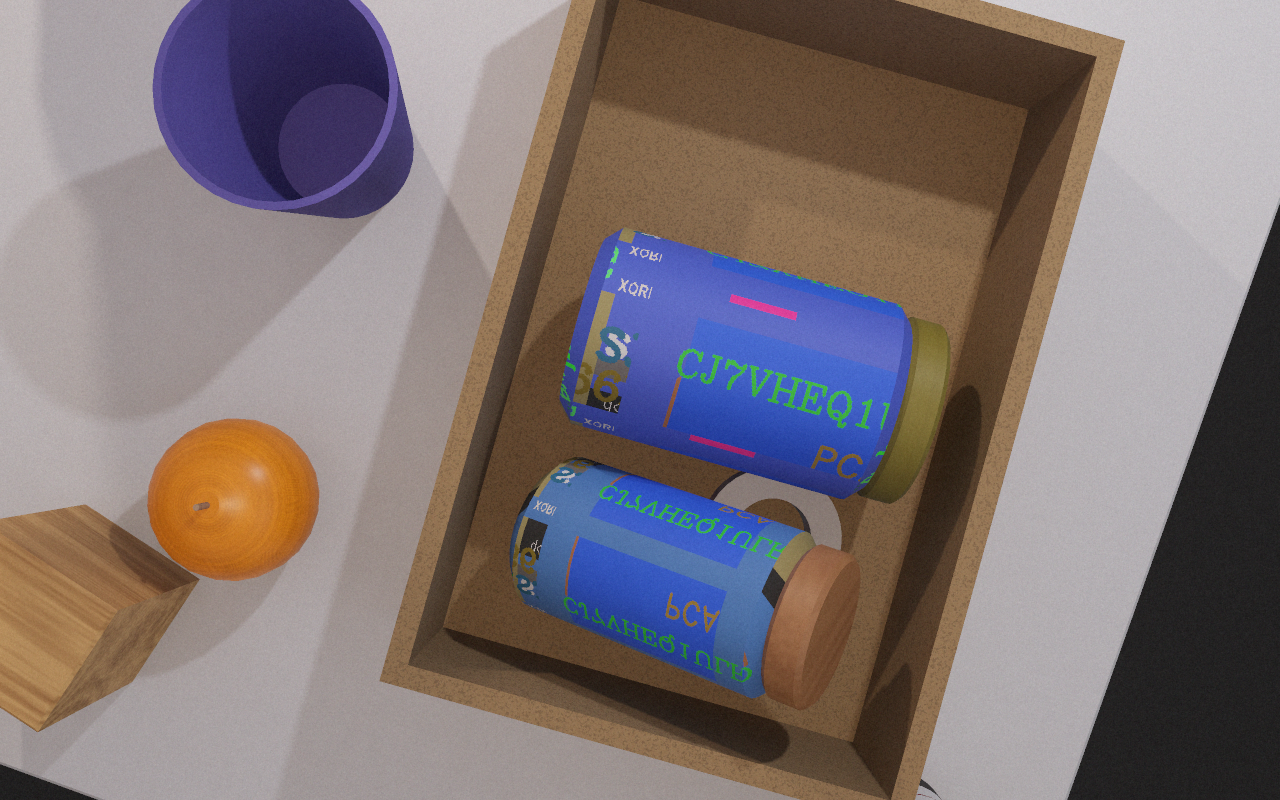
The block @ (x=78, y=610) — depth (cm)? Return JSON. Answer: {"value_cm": 40}
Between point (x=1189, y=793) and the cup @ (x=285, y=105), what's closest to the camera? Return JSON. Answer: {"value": "cup @ (x=285, y=105)"}
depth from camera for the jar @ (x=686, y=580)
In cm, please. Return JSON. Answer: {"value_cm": 39}
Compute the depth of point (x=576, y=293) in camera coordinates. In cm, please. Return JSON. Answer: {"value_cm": 48}
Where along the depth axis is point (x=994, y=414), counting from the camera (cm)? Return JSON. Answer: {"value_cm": 41}
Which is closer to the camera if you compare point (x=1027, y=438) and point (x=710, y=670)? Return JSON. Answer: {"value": "point (x=710, y=670)"}
